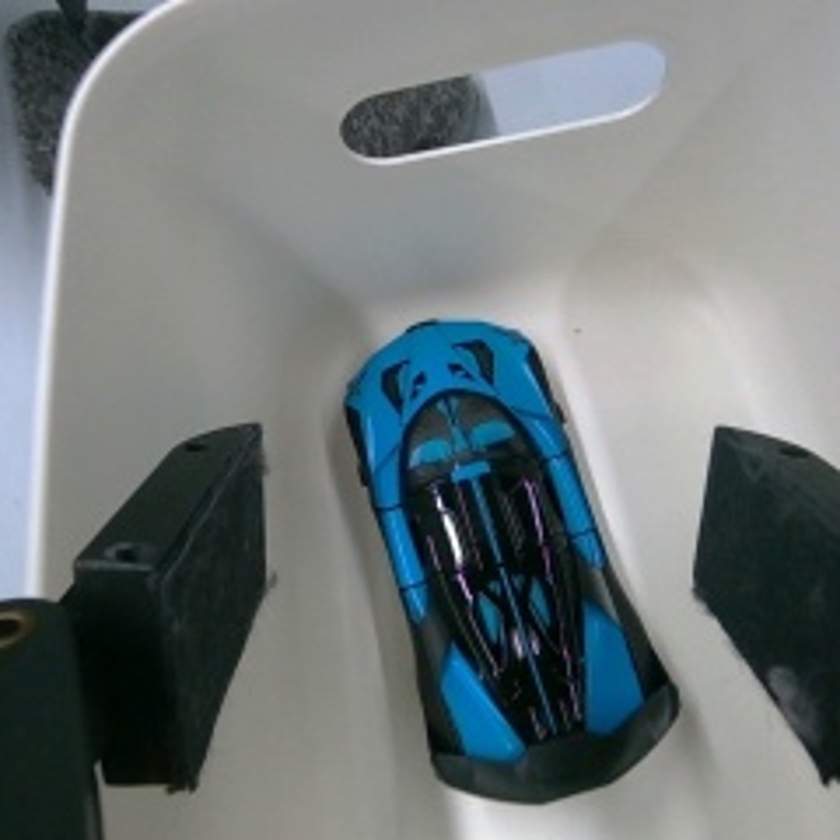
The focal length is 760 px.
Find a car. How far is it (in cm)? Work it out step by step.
Position in the image: (491, 526)
Edge pixels: (451, 323), (571, 791)
Apparent size = √((571 − 451)² + (791 − 323)²) = 483 px
True size ≈ 14.6 cm
Distance from the camera = focal length × true size ÷ apparent size = 760 × 14.6 ÷ 483 = 23.0 cm
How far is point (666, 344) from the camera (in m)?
0.265
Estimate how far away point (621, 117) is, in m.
0.206
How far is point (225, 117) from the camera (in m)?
0.178
